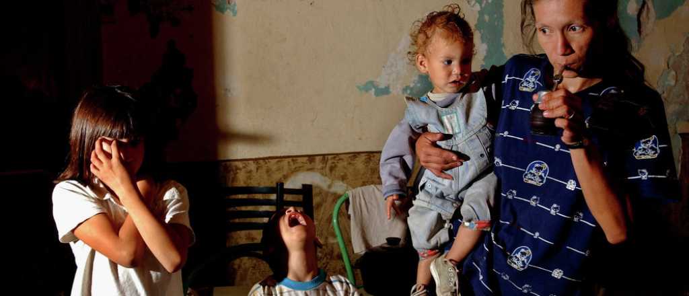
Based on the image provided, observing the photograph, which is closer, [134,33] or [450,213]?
[450,213]

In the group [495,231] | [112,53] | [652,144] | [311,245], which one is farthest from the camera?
[112,53]

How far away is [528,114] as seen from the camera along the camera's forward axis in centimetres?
165

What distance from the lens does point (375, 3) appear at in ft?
12.3

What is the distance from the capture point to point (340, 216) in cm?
394

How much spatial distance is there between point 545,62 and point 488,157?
16.8 inches

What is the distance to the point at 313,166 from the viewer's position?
3.83 meters

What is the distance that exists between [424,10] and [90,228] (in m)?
2.69

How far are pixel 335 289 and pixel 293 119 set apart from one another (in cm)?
182

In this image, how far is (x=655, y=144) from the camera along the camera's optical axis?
1.46 meters

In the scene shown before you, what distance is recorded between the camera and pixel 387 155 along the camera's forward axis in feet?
7.23

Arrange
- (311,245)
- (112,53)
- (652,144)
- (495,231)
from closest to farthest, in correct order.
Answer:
(652,144), (495,231), (311,245), (112,53)

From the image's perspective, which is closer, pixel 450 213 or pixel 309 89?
pixel 450 213

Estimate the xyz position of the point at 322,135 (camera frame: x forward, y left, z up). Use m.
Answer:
(3.83, 0.15, 0.09)

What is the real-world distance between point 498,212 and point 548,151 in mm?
335

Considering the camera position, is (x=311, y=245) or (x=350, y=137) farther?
(x=350, y=137)

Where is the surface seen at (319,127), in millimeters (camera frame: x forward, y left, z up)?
(3824, 176, 143)

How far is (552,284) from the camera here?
1592mm

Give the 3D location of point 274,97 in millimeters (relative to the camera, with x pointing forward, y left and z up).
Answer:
(3746, 479, 342)

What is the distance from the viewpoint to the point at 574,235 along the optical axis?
5.11 feet

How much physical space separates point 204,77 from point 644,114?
2.83 m

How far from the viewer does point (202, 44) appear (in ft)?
11.9

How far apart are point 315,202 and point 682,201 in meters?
2.74
